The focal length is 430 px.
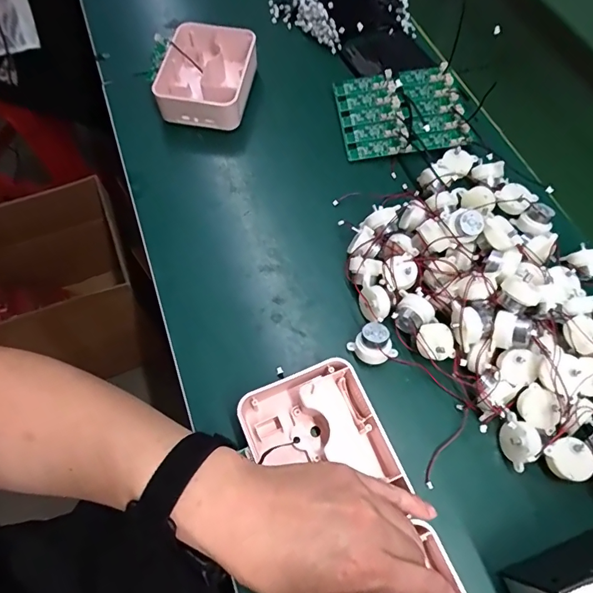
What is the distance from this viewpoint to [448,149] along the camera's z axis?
0.470 m

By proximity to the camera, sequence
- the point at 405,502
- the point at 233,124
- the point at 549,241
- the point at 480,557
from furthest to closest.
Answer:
the point at 233,124 > the point at 549,241 > the point at 480,557 > the point at 405,502

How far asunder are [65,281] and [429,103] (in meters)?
1.014

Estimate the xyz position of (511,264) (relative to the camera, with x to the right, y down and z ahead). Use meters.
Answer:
(0.189, -0.029, 0.377)

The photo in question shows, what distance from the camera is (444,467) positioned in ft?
1.161

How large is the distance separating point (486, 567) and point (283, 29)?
0.642 metres

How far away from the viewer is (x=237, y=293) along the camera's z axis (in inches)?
16.43

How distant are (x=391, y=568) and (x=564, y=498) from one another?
0.199 meters

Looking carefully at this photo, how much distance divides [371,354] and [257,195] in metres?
0.220

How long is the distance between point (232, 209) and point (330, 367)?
0.211m

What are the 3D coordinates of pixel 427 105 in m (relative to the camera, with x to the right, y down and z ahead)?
(0.153, -0.224, 0.499)

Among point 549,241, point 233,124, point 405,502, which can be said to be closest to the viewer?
point 405,502

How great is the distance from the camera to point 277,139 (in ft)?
1.662

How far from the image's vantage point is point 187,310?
0.408m

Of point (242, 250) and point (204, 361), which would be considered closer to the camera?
point (204, 361)

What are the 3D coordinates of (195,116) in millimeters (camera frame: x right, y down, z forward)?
(-114, -203, 479)

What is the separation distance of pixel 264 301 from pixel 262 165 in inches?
6.90

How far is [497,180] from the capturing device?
454 mm

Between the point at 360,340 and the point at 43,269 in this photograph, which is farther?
the point at 43,269

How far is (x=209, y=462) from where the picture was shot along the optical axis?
0.869ft

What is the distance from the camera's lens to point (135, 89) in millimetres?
529

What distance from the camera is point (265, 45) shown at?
57.3 centimetres

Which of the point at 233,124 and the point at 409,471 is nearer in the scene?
the point at 409,471
